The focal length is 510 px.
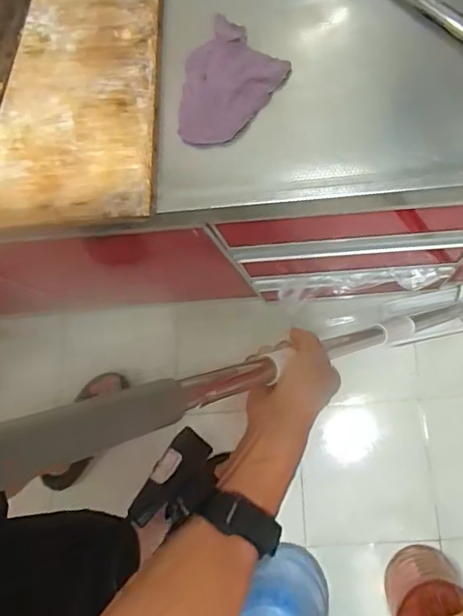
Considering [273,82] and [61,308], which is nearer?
[273,82]

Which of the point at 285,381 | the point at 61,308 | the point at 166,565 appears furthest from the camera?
the point at 61,308

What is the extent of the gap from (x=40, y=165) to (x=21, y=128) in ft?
0.20

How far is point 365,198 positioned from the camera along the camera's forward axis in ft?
1.82

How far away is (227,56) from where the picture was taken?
588 millimetres

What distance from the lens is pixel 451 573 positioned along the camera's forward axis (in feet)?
3.35

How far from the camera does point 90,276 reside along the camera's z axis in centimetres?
148.6

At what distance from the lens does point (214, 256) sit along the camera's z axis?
4.926 feet

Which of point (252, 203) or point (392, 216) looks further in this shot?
point (392, 216)

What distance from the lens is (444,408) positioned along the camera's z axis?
118.6cm

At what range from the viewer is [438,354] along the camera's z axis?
1.23 metres

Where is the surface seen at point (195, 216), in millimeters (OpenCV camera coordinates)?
(-41, -112, 603)

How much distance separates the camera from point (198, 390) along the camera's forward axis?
1.326ft

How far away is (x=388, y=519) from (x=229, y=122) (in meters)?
0.95

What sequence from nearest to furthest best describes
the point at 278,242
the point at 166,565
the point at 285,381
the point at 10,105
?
1. the point at 166,565
2. the point at 285,381
3. the point at 10,105
4. the point at 278,242

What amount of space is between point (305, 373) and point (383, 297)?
2.728ft

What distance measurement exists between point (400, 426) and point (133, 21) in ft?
3.36

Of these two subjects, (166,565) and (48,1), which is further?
(48,1)

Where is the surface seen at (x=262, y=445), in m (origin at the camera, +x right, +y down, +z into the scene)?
(0.028, 0.110, 0.439)

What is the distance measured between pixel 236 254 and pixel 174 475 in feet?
1.55

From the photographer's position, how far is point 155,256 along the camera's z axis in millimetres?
1488

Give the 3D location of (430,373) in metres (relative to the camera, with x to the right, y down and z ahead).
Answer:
(0.488, 0.156, 1.220)

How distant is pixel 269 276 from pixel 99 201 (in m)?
0.47
